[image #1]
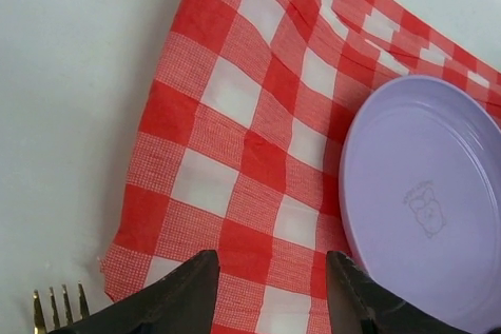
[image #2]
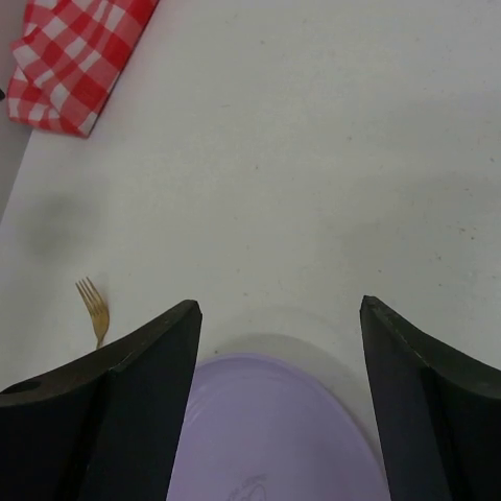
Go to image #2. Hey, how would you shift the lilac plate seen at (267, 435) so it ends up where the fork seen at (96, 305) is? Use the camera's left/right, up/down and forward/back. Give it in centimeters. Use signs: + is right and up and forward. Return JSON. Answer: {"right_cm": -17.3, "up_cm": 6.7, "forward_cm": 13.2}
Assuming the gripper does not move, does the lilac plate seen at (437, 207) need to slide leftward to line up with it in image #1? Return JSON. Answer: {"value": true}
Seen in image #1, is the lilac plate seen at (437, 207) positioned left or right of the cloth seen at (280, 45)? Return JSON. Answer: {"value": "right"}
